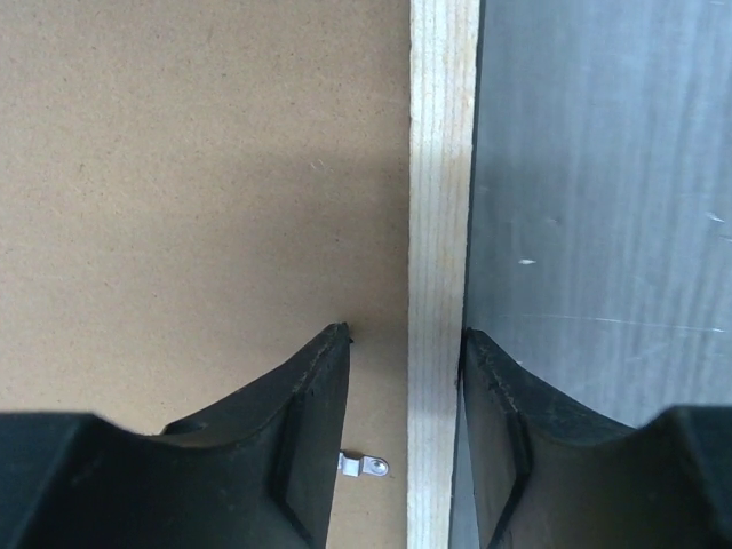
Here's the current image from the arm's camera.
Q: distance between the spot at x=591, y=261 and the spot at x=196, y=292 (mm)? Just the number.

124

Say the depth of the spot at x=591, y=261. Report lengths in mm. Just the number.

133

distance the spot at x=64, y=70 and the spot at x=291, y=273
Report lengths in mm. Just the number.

86

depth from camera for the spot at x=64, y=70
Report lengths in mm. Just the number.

148

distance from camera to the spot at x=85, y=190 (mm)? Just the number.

163

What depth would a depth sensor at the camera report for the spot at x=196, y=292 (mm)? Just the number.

168

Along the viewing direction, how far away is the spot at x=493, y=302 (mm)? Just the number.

146

